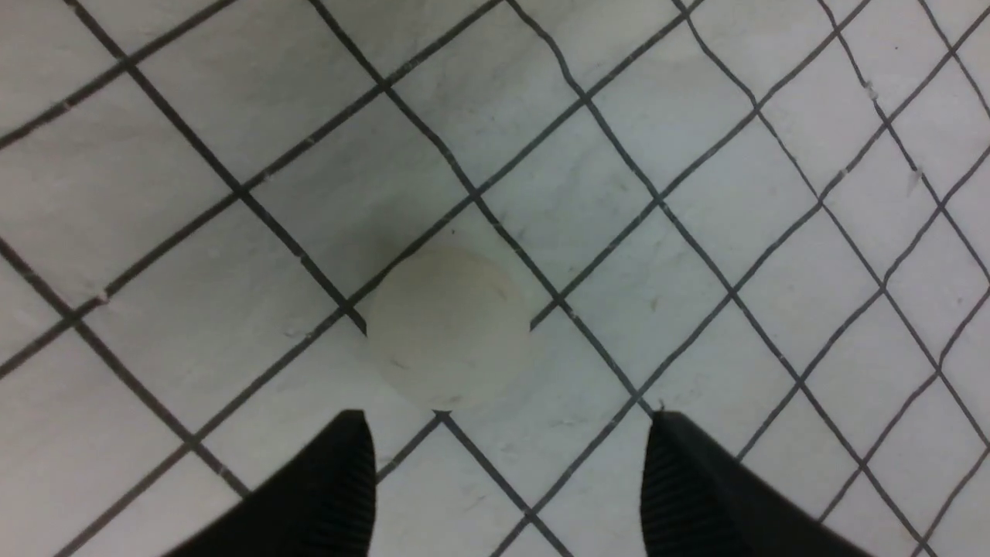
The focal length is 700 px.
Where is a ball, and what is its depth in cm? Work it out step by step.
Position in the image: (448, 319)
Opposite edges: (427, 250), (468, 406)
Apparent size = sqrt((468 - 427)^2 + (406 - 250)^2) = 161 px
Actual size ≈ 3.8 cm
Distance = focal length * actual size / apparent size = 700 * 3.8 / 161 = 16.5 cm
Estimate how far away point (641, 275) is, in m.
0.21
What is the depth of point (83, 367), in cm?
16.1
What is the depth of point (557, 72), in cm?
21.0
